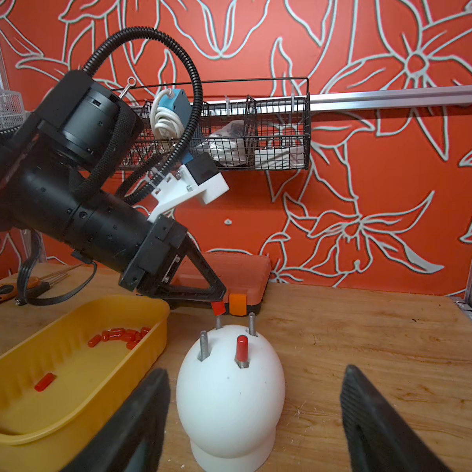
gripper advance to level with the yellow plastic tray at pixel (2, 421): 13 cm
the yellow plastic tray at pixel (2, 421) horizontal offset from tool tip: left: 32 cm
